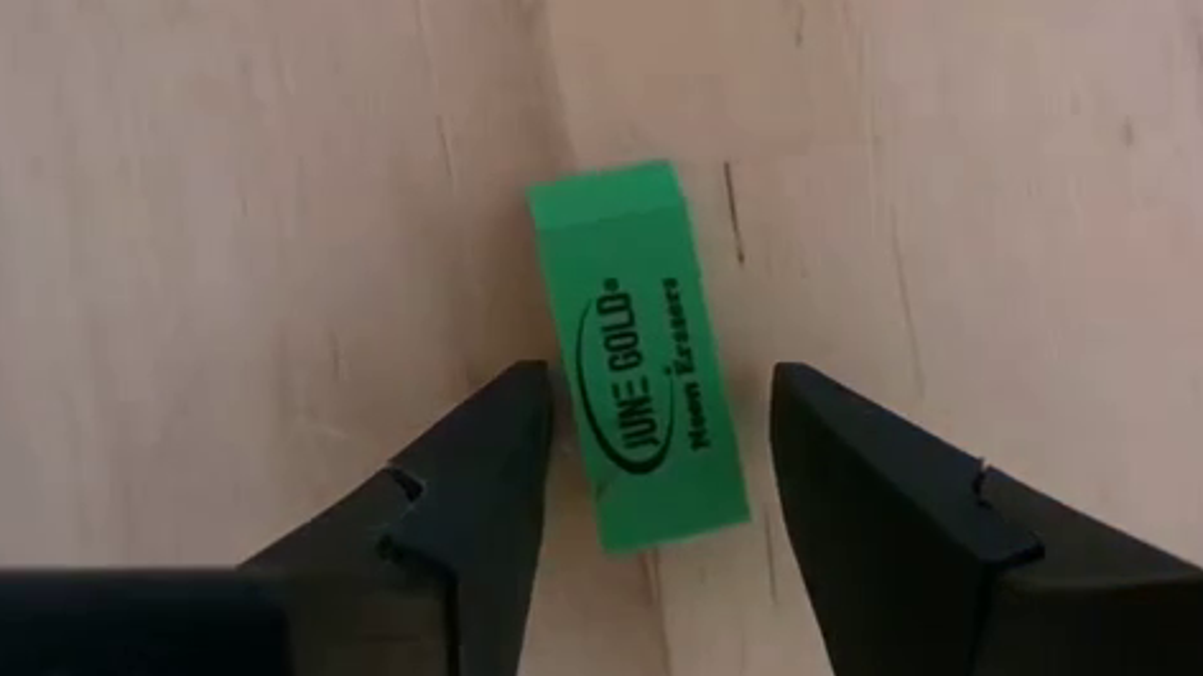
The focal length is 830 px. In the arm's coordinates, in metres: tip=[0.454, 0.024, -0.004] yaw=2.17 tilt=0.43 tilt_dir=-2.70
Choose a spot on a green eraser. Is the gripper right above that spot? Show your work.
Green eraser: at (610, 213)
Going straight down, the gripper lands at: (674, 395)
Offset right in the picture ≈ -0.010 m
Offset up in the picture ≈ 0.023 m
Picture right, in the arm's axes = (cos(yaw), sin(yaw)) = (cos(2.17), sin(2.17)) = (-0.564, 0.826)
Picture up, in the arm's axes = (-sin(yaw), cos(yaw)) = (-0.826, -0.564)
Move = offset right × picture right + offset up × picture up = -0.010 × (-0.564, 0.826) + 0.023 × (-0.826, -0.564) = (-0.013, -0.021) m
Target = tip + move = (0.454, 0.024) + (-0.013, -0.021) = (0.441, 0.003) m
Length of the move = √((-0.013)² + (-0.021)²) = 0.025 m
Lined up (within 0.02 m)? 0.025 ≥ 0.02, so no
